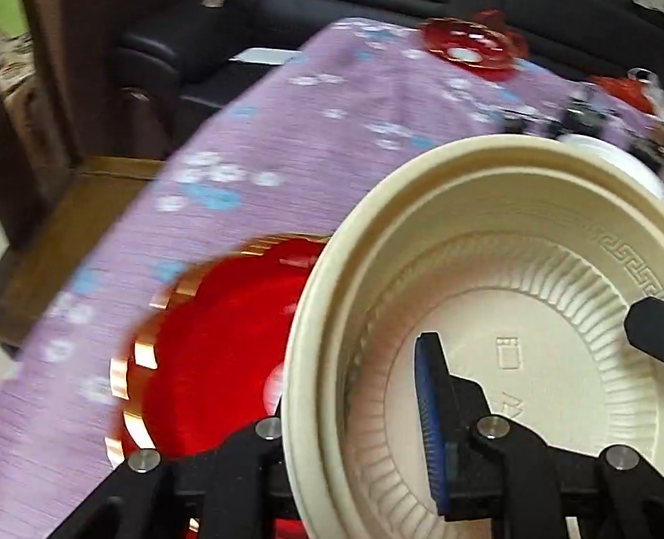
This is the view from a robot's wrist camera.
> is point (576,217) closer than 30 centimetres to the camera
yes
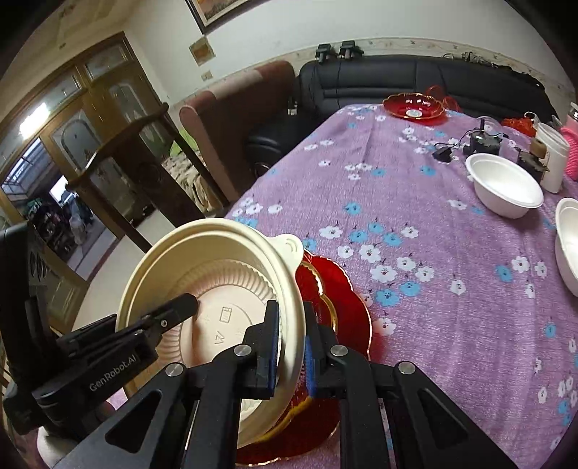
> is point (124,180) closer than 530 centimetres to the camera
yes
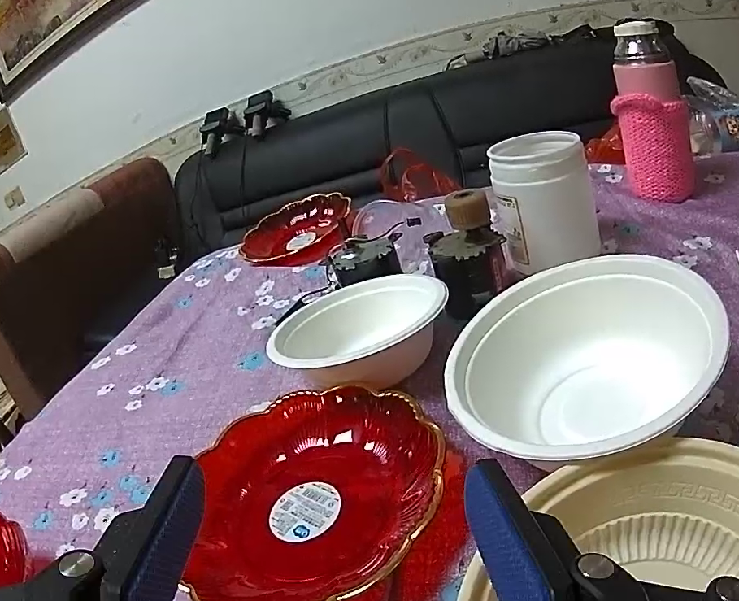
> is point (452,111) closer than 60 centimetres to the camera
no
